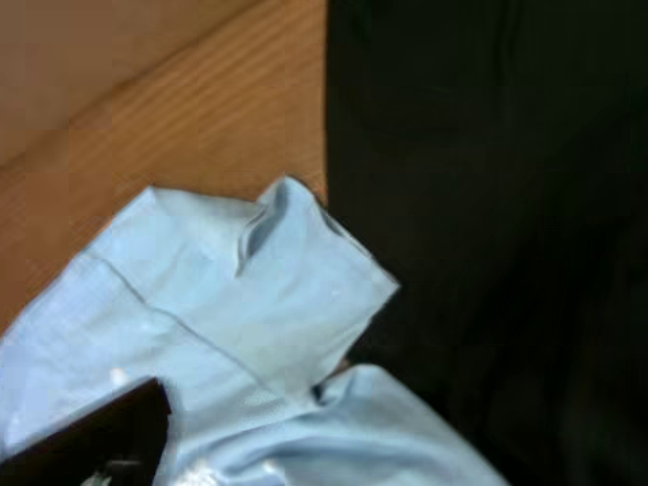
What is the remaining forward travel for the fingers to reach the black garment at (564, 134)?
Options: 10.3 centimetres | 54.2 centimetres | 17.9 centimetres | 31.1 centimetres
17.9 centimetres
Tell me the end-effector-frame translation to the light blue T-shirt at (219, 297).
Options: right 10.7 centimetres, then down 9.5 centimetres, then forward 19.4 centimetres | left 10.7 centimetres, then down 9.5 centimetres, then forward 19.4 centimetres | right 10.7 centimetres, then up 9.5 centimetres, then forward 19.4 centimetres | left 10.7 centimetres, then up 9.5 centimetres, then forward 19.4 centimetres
left 10.7 centimetres, then down 9.5 centimetres, then forward 19.4 centimetres
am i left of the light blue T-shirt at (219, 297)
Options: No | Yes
No
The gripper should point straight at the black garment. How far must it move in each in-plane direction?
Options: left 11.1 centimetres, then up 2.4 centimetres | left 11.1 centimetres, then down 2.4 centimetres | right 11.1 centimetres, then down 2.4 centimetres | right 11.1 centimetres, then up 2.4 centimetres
right 11.1 centimetres, then up 2.4 centimetres
